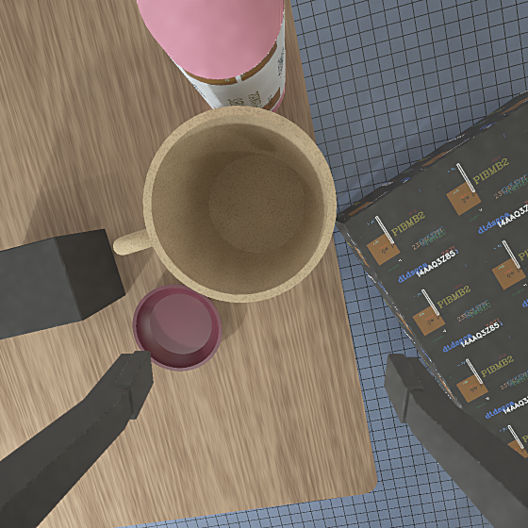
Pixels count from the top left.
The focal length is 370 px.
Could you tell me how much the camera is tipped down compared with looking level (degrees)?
79
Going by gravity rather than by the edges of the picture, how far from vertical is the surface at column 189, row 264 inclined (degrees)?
0
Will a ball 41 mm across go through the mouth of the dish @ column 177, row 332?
Yes
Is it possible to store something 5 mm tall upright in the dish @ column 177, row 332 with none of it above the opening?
Yes
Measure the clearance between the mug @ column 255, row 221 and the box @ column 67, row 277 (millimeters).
37
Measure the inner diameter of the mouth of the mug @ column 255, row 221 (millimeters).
82
